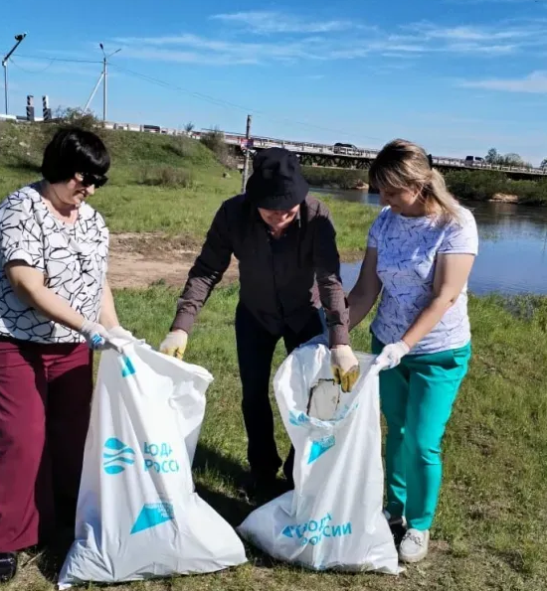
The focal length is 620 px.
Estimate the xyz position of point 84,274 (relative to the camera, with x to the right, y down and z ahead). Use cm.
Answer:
(-69, -8, 227)

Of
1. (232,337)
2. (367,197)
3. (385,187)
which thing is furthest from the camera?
(367,197)

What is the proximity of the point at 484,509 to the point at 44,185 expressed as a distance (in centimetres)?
235

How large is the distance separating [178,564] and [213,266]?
3.69 feet

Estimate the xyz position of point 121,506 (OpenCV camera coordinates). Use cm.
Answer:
(-52, 72, 215)

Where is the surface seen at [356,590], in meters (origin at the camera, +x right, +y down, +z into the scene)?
(0.30, 1.05, 2.23)

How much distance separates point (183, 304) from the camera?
248 centimetres

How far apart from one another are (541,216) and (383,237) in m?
38.7

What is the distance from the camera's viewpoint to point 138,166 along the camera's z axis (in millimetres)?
34953

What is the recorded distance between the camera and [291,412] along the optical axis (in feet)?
7.44

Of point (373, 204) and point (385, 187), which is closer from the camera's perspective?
point (385, 187)

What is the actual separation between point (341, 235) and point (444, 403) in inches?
555

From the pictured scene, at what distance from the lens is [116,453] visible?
215cm

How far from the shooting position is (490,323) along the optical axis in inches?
271

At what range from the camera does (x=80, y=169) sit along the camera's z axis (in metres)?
2.08

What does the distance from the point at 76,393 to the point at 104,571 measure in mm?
666

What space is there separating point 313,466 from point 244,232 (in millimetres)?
926

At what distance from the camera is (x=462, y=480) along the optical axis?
3.13m

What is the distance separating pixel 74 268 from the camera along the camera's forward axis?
2222mm

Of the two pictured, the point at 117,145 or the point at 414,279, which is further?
the point at 117,145

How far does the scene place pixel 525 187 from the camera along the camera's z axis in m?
51.0

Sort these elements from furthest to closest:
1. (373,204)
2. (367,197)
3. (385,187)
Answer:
(367,197), (373,204), (385,187)

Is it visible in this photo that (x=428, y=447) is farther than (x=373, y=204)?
No
